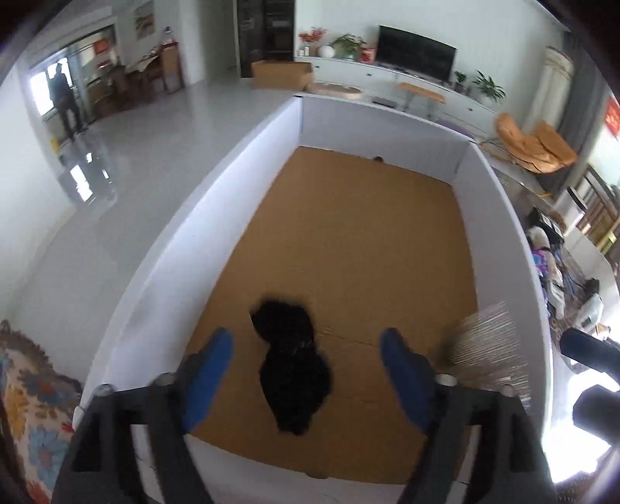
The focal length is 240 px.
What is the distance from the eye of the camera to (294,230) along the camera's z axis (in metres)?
0.273

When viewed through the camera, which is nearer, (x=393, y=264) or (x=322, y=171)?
(x=393, y=264)

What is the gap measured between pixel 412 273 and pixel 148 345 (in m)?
0.261

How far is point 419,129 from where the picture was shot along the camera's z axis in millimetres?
272

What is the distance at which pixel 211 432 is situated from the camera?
154 millimetres

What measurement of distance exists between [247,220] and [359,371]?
0.662ft

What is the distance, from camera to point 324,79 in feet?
7.132

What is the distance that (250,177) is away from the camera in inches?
9.84

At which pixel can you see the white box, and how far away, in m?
(500, 217), 0.195 m

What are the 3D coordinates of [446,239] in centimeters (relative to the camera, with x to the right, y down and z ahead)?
(19.0, -4.1, 27.8)

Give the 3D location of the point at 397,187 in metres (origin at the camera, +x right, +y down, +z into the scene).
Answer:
(0.140, -0.124, 0.325)

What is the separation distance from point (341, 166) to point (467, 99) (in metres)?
2.740

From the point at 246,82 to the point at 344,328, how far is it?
350.9cm

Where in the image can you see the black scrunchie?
[293, 365]

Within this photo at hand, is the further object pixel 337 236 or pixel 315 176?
pixel 315 176

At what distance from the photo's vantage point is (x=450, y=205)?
0.315 m

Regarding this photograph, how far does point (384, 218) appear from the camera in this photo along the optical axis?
0.288m

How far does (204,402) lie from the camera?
0.078 m

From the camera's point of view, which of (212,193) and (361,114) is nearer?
(212,193)
